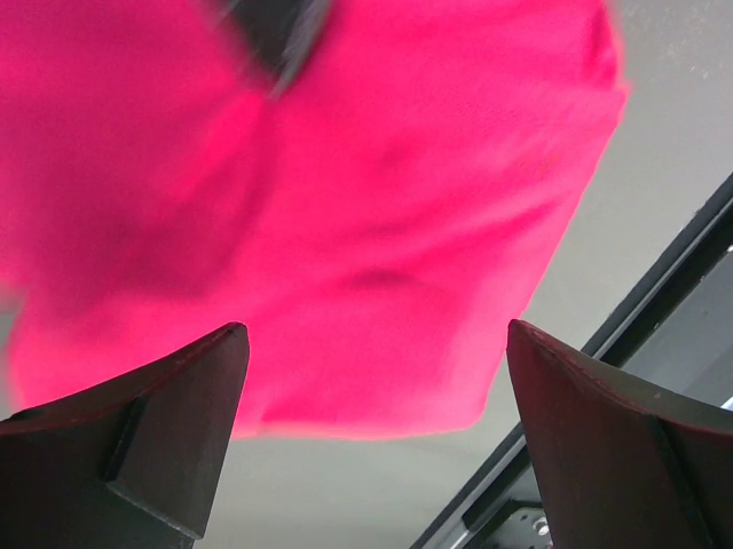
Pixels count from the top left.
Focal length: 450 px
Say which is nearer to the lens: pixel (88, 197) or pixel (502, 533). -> pixel (88, 197)
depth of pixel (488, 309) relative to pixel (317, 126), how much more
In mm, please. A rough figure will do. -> approx. 66 millimetres
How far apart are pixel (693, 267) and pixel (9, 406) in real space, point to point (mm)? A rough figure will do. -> approx. 357 millimetres
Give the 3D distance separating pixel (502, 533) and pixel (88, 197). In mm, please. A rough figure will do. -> approx. 374 millimetres
